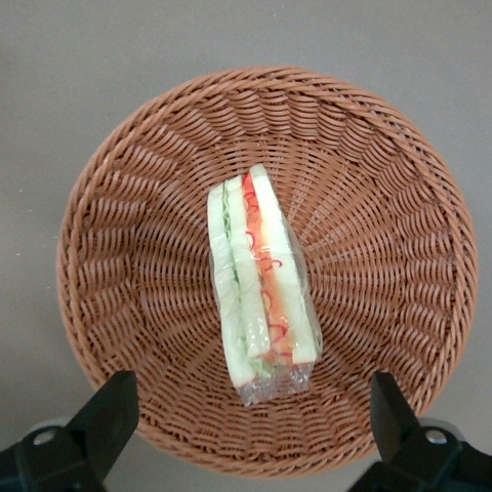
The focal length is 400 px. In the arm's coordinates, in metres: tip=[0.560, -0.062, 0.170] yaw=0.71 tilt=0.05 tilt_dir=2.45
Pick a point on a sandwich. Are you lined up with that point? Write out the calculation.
Sandwich: pixel (261, 282)
Spot straight below the gripper: (263, 344)
Offset right in the picture: about -0.002 m
Offset up in the picture: about 0.028 m
Picture right, in the arm's axes = (cos(yaw), sin(yaw)) = (cos(0.71), sin(0.71)) = (0.758, 0.652)
Picture up, in the arm's axes = (-sin(yaw), cos(yaw)) = (-0.652, 0.758)
Move = offset right * picture right + offset up * picture up = -0.002 * (0.758, 0.652) + 0.028 * (-0.652, 0.758) = (-0.020, 0.020) m
New position = tip + move = (0.560, -0.062) + (-0.020, 0.020) = (0.540, -0.042) m
Distance to move = sqrt((-0.020)^2 + 0.020^2) = 0.028 m
Lined up (within 0.02 m)? 0.028 >= 0.02, so no
